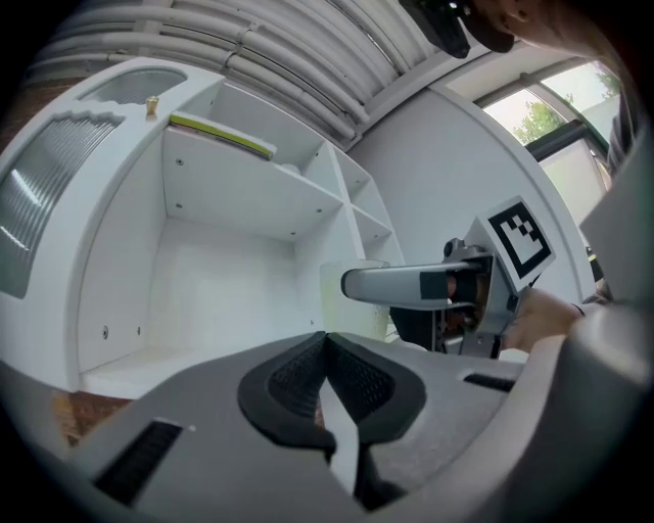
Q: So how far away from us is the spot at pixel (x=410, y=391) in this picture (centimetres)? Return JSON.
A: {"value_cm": 4}
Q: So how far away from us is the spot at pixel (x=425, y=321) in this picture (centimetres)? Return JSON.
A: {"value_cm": 15}
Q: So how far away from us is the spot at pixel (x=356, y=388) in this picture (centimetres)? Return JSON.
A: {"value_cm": 7}
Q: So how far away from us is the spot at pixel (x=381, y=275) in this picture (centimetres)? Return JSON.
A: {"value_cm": 11}
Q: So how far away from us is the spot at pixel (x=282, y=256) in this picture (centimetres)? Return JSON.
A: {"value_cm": 48}
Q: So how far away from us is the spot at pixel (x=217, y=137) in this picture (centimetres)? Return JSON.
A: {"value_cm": 17}
